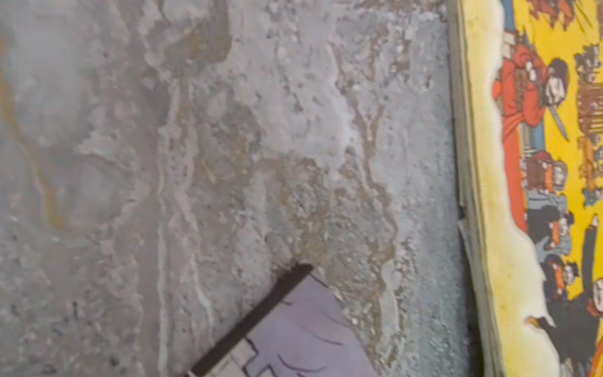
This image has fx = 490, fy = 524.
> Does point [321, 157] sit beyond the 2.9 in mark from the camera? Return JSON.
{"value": true}
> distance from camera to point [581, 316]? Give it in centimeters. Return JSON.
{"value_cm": 19.0}
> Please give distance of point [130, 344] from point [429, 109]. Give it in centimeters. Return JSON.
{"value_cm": 10.7}
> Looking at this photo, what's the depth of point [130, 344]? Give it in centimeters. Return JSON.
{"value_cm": 10.6}
